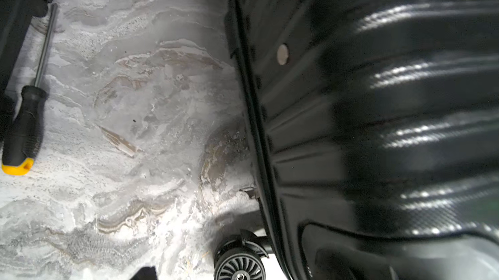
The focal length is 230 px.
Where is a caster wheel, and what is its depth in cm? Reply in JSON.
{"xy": [239, 271], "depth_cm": 23.3}
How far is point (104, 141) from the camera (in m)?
0.258
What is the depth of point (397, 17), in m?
0.068
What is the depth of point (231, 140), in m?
0.281
